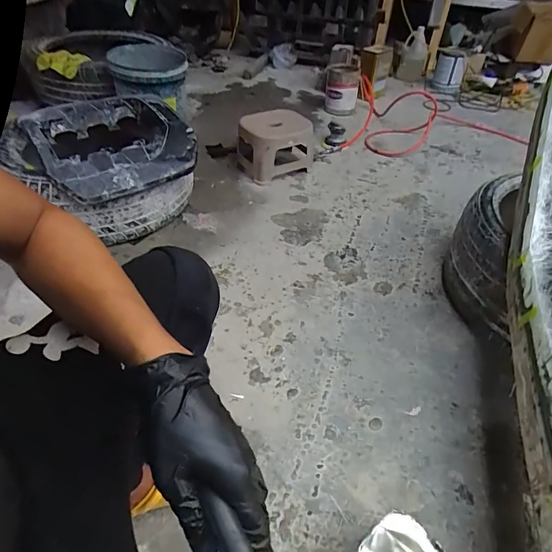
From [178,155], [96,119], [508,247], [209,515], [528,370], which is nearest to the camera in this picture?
[209,515]

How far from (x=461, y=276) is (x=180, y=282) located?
2.753ft

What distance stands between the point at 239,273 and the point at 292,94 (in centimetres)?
144.4

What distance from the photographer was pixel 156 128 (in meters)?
1.290

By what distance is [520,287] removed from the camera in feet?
2.492

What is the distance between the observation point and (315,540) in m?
0.682

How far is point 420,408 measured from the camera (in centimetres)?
87.4

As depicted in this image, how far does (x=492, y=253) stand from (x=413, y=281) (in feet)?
0.853

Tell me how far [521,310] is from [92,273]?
72.3cm

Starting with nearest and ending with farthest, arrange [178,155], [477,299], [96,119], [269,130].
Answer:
[477,299]
[178,155]
[96,119]
[269,130]

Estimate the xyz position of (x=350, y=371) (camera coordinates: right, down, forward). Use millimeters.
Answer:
(174, 223, 935)

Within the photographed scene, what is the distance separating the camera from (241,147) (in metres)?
1.568

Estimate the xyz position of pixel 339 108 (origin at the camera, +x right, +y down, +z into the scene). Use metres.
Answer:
(0.326, -0.865, 2.067)

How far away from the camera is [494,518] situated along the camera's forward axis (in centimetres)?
72.1

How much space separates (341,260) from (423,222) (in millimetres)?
380

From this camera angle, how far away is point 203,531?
280 millimetres

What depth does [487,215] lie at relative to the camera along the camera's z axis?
100.2 centimetres

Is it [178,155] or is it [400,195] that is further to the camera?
[400,195]

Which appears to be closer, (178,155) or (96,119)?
(178,155)

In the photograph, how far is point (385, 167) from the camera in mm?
1678

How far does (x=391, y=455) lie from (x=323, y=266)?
1.872ft

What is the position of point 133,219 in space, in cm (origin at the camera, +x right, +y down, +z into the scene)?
(-41.6, -16.4, 116.9)

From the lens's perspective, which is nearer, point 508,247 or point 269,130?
point 508,247
